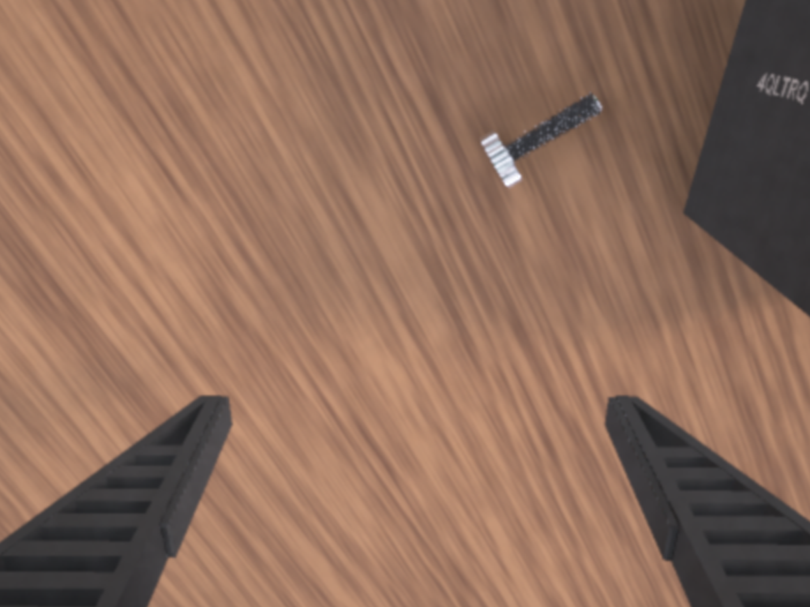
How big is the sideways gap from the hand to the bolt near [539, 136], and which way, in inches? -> 1.1 inches to the right.
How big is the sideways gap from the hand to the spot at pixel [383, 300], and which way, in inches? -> 0.4 inches to the left.
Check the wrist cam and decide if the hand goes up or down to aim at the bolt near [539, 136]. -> Up.
